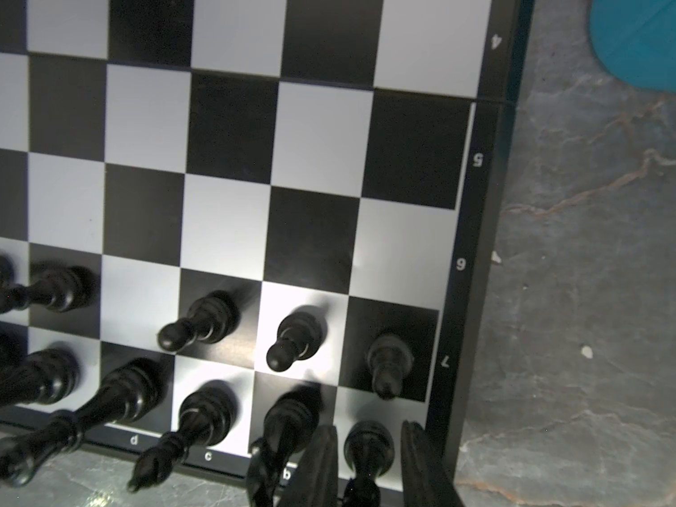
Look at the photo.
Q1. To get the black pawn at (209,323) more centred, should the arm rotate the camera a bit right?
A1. No.

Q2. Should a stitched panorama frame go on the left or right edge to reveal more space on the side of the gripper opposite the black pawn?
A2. Right.

